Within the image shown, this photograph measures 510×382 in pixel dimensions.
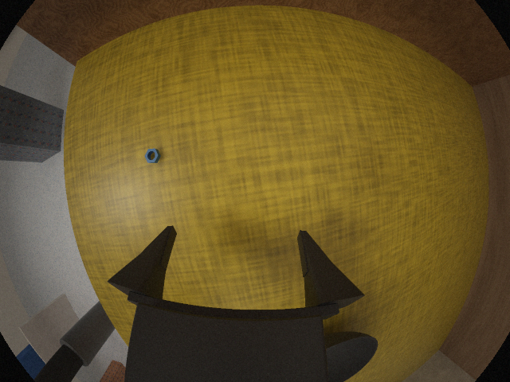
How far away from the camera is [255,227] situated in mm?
164

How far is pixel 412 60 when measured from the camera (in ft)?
0.575

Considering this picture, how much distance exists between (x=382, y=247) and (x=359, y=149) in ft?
0.411

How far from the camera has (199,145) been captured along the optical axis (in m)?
0.155

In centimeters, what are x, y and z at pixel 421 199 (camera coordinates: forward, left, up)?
(18.6, -24.5, -1.2)

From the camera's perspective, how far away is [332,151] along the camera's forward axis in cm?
16.7

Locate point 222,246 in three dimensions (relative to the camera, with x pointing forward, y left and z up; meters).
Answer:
(0.163, 0.030, -0.052)

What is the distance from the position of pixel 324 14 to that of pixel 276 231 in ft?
0.988

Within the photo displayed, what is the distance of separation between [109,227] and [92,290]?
1542 mm

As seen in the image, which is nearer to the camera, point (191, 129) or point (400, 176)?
point (191, 129)

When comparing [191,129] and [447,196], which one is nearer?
[191,129]

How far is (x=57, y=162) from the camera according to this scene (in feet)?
2.586

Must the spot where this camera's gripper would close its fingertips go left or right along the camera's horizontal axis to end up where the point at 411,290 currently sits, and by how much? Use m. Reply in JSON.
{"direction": "right", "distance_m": 0.288}

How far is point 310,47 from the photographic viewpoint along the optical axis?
6.25 inches

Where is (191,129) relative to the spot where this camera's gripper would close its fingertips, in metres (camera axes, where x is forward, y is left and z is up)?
(0.039, 0.046, 0.083)

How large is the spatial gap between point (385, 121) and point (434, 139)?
13.4 cm

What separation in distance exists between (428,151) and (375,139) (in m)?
0.128

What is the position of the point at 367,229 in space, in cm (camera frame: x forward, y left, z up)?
(17.7, -12.9, -4.4)

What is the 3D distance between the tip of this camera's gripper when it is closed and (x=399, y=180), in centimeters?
21.1

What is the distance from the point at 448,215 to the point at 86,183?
22.17 inches

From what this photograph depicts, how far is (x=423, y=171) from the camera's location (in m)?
0.184

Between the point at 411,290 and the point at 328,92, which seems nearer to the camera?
the point at 328,92

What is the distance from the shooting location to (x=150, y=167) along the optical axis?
15.2 centimetres

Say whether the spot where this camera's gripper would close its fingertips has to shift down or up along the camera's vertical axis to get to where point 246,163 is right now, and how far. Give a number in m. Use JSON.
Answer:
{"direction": "up", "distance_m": 0.052}

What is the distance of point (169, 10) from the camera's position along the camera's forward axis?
0.126 meters
